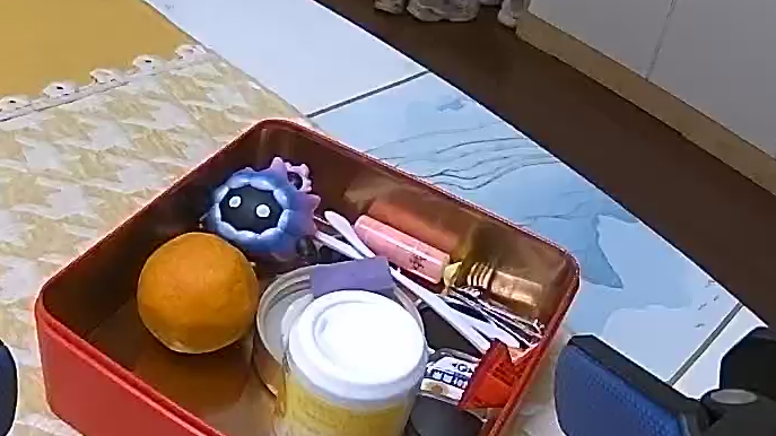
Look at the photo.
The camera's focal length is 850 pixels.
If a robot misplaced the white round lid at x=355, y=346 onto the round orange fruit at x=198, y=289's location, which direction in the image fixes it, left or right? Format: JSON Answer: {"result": "right"}
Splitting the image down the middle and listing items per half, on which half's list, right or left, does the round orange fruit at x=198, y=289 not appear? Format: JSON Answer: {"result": "right"}
